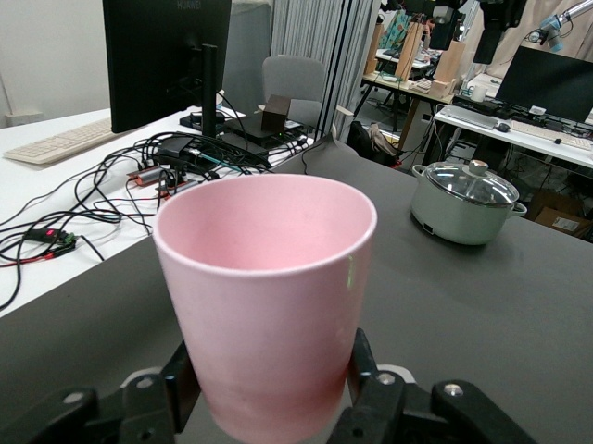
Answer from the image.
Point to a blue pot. not in view
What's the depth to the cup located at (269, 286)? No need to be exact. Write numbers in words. eight centimetres
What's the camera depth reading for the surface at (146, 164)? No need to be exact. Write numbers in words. ninety-six centimetres
